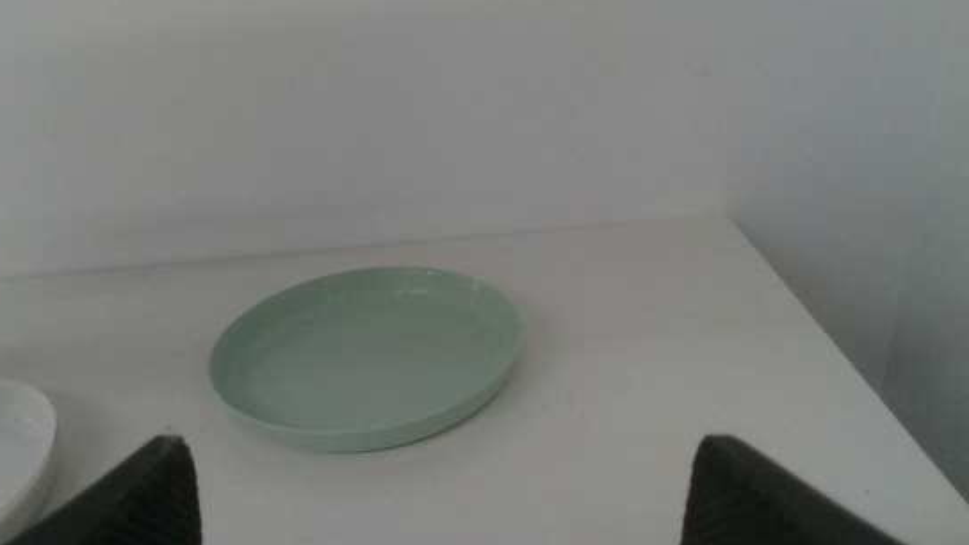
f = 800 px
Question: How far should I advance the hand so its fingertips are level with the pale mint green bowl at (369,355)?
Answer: 34.3 cm

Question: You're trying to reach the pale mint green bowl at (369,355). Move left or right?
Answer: left

